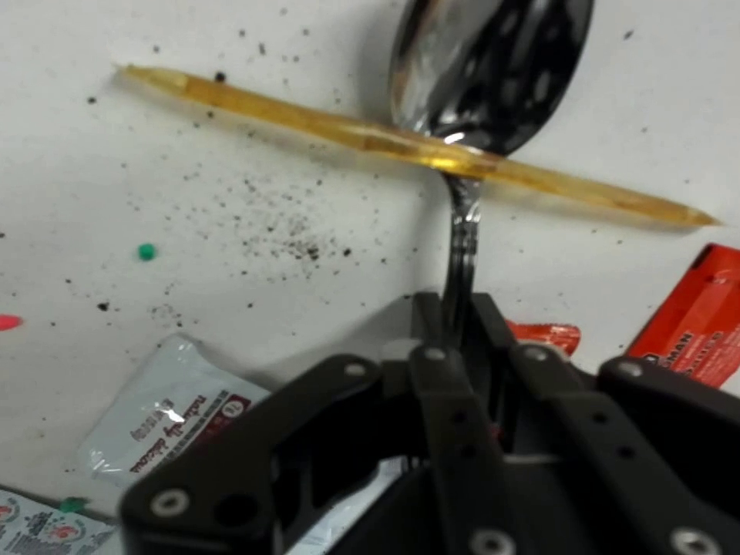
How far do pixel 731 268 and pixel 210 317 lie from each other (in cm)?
16.4

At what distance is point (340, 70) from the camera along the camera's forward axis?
5.19 inches

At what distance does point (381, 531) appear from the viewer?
0.081m

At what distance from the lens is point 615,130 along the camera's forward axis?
0.151 metres

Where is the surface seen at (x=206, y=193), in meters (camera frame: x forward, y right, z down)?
(0.145, -0.042, -0.022)

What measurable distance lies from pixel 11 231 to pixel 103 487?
0.374 feet

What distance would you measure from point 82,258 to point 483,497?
125mm

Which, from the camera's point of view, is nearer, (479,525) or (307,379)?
(479,525)

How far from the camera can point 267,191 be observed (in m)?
0.147

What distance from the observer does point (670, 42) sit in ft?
0.455

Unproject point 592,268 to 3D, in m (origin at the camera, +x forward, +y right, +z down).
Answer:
(0.178, 0.069, -0.003)

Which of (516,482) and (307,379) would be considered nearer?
(516,482)

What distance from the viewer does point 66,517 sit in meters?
0.213

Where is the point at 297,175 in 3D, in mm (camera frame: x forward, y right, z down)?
(146, -19, -26)

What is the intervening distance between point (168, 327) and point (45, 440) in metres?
0.069

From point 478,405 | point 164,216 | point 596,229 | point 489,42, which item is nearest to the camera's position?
point 478,405

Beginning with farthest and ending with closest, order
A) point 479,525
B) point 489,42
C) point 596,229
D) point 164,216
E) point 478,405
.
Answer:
point 596,229 > point 164,216 > point 489,42 > point 478,405 > point 479,525

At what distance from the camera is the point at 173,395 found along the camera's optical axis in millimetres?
179

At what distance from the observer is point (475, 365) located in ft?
0.498

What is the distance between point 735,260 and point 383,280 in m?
0.111

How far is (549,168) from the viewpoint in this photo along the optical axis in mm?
155

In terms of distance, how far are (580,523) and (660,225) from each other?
0.380 ft

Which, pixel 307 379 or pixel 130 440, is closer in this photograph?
pixel 307 379
